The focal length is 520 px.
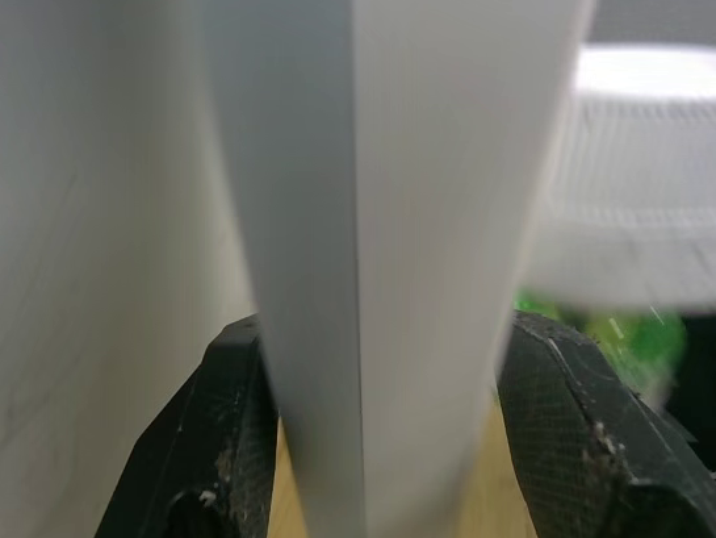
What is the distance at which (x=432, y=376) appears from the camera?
0.208 feet

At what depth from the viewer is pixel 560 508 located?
0.066 metres

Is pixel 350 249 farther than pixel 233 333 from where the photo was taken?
No

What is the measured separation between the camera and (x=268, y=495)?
7.8cm

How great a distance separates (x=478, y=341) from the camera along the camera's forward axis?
63mm

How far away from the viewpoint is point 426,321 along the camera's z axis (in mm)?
59

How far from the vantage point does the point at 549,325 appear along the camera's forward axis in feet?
0.248

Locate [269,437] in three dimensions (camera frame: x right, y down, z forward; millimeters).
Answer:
(-13, 25, 77)

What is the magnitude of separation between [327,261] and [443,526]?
5.7 cm

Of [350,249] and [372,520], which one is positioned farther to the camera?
[372,520]

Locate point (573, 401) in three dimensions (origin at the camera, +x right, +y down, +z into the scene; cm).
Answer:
(2.6, 1.6, 6.3)

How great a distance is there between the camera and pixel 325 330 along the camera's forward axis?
60 mm

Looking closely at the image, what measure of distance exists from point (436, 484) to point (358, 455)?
0.047 feet

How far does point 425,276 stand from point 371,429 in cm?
2.3

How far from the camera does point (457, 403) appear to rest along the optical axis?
0.219 feet

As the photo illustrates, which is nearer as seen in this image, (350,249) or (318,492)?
(350,249)

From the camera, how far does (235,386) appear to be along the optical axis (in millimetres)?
67

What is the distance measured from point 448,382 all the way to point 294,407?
2.1cm

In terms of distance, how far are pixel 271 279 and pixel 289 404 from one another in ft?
0.069

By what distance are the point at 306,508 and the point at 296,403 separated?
0.082ft

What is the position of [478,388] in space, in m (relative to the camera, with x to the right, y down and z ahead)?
(0.016, 0.016, 0.067)
